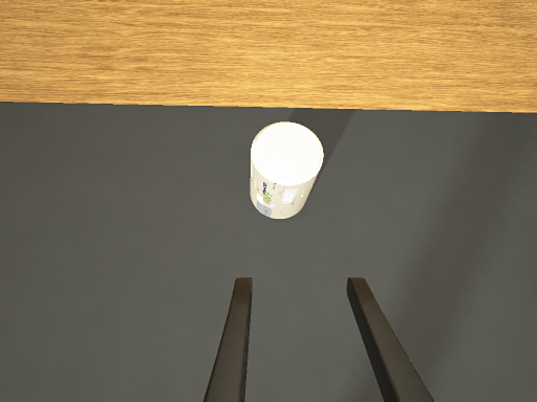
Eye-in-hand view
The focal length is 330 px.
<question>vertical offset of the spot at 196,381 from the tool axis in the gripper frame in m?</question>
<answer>down by 0.242 m</answer>
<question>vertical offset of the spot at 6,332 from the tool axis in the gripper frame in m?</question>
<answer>down by 0.199 m</answer>
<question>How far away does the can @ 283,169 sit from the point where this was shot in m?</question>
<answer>approx. 0.324 m</answer>
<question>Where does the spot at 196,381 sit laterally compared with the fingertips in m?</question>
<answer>left by 0.085 m</answer>
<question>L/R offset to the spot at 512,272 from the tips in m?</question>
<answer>right by 0.295 m</answer>
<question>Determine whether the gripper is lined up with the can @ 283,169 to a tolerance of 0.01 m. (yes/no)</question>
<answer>no</answer>
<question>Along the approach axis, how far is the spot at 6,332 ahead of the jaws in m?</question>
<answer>approx. 0.189 m</answer>
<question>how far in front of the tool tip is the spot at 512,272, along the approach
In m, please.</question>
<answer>approx. 0.262 m</answer>
